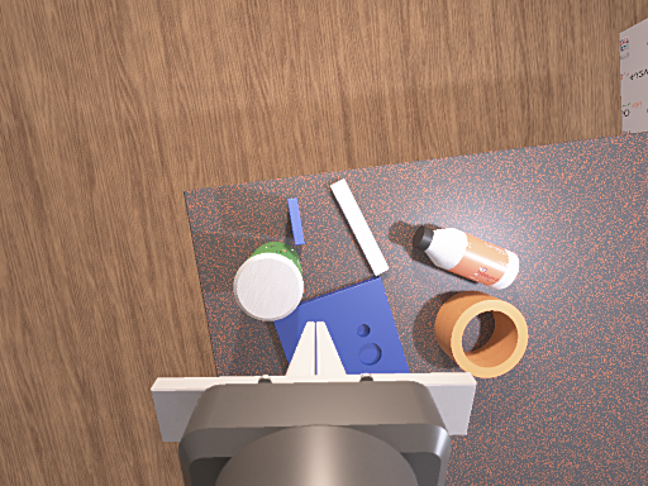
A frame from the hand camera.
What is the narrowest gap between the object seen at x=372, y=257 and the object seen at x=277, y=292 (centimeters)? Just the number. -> 8
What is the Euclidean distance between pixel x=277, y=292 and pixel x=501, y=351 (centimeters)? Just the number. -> 33
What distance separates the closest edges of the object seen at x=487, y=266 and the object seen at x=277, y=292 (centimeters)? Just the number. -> 15
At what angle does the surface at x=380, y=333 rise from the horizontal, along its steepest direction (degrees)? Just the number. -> 0
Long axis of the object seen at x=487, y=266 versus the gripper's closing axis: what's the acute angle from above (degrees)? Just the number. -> 22
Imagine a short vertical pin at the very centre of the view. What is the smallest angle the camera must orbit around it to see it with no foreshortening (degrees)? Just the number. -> 82
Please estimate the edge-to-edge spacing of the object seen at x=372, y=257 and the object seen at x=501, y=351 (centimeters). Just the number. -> 10
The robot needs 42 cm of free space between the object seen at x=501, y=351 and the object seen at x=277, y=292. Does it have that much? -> No.
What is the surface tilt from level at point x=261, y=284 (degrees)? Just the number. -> 0
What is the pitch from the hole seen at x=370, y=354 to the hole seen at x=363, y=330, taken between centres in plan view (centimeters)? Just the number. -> 3
